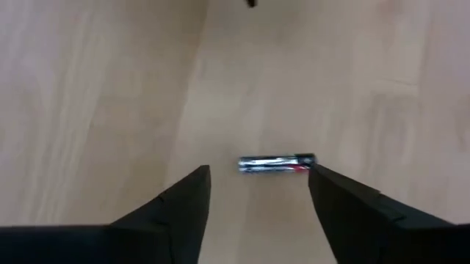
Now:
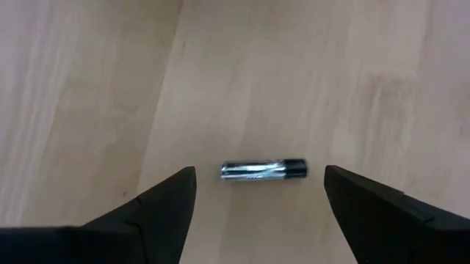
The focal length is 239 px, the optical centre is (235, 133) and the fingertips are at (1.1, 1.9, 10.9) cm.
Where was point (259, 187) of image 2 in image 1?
[273, 179]
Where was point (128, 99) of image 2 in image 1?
[155, 112]
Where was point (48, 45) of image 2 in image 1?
[82, 66]
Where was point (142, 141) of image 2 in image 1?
[168, 148]
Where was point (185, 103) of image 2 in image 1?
[205, 113]
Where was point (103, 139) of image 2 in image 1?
[133, 148]
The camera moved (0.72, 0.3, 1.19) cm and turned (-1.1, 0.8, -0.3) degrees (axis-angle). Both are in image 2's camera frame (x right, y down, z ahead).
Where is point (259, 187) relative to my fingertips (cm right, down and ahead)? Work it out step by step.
In image 1: (273, 179)
Lens distortion: too large to triangulate
Estimated depth ≈ 12.1 cm
Right of the camera = (x − centre x) × depth ÷ focal length = (259 − 235) × 12.1 ÷ 239 = 1.2 cm
Down from the camera = (y − centre y) × depth ÷ focal length = (187 − 133) × 12.1 ÷ 239 = 2.7 cm
From the fingertips = (right, down, depth) − fingertips = (1.2, 2.7, 12.1) − (1.1, 1.9, 10.9) = (0.1, 0.8, 1.2) cm
Between the fingers? maybe
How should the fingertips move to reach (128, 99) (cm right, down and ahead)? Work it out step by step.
In image 1: (155, 112)
Lens distortion: small
Without the rotation = (155, 112) rotated by (1.1, -0.8, 0.3) degrees = (151, 107)
Shift in x = 151 − 128 = 23 px
Pixels from centre = 151 − 235 = -84 px
Depth = (focal length × move right − pixels from centre × move ahead) ÷ shift = (239 × 0.72 − (-84) × 1.19) ÷ 23 = (172.08 − (-99.96)) ÷ 23 = 272.04 ÷ 23 = 11.8 cm
Right of the camera = (x − centre x) × depth ÷ focal length = (128 − 235) × 11.8 ÷ 239 = -5.3 cm
Down from the camera = (y − centre y) × depth ÷ focal length = (99 − 133) × 11.8 ÷ 239 = -1.7 cm
From the fingertips = (right, down, depth) − fingertips = (-5.3, -1.7, 11.8) − (1.1, 1.9, 10.9) = (-6.4, -3.6, 0.9) cm
Between the fingers? no
